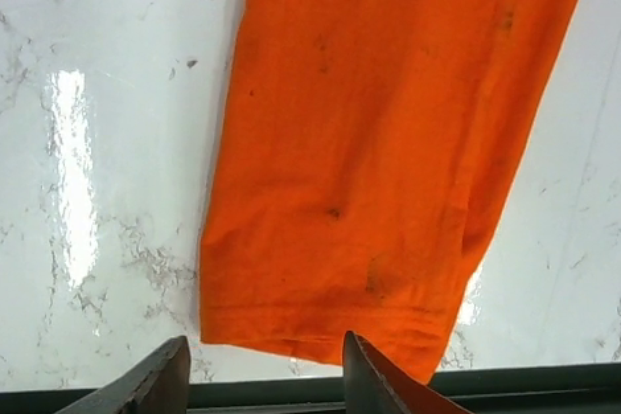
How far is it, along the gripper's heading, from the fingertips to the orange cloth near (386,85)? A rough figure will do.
7 in.
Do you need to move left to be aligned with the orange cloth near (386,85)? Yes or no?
No.
